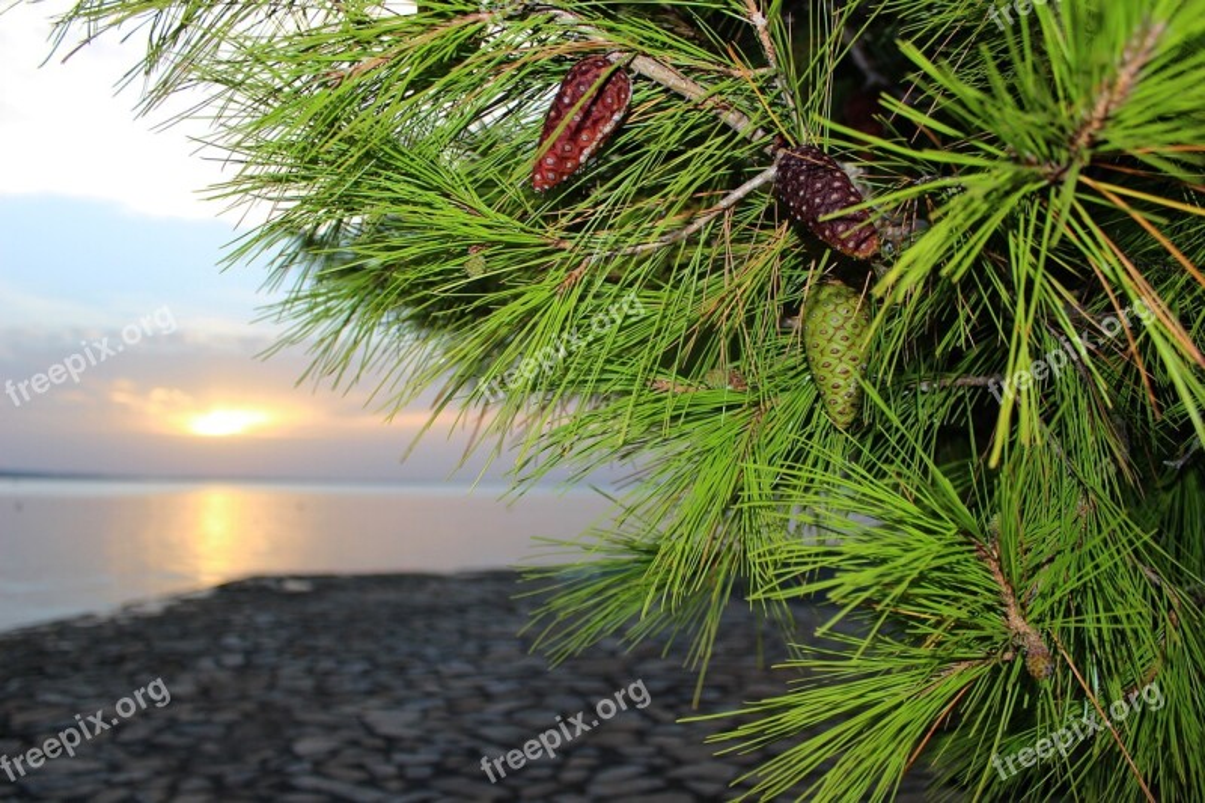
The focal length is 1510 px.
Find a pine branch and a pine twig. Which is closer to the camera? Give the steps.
Pine branch: at (1018, 619), depth ≈ 72.1 cm
Pine twig: at (674, 234), depth ≈ 79.5 cm
Depths: 72.1 < 79.5
Answer: pine branch
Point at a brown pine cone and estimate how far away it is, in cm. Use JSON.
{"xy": [582, 121], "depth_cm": 74.1}
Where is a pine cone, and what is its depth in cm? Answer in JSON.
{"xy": [836, 347], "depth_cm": 77.1}
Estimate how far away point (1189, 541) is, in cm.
101.4
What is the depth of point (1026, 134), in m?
0.549
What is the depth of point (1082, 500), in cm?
82.4
